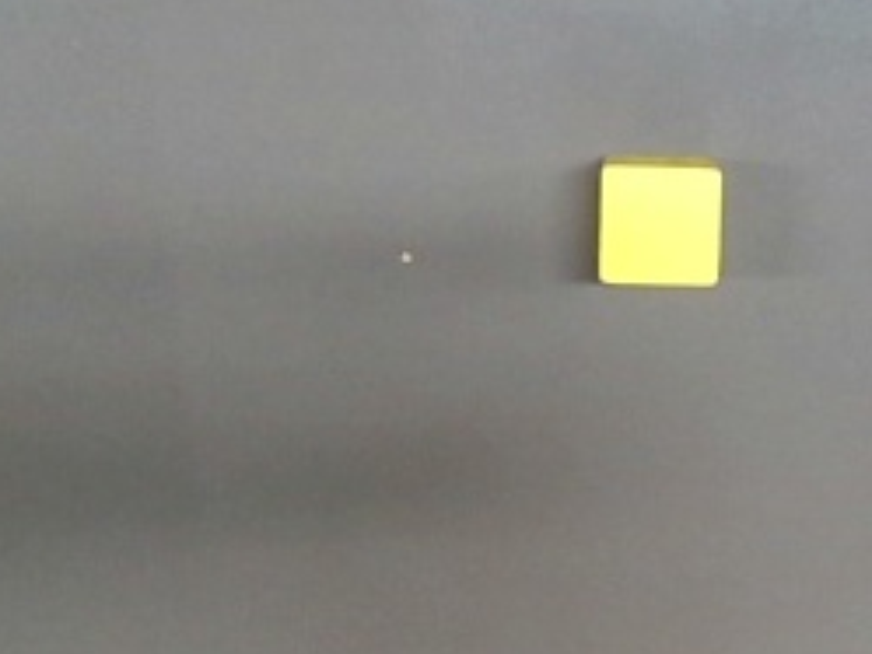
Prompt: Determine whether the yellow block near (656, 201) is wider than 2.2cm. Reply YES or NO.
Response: YES.

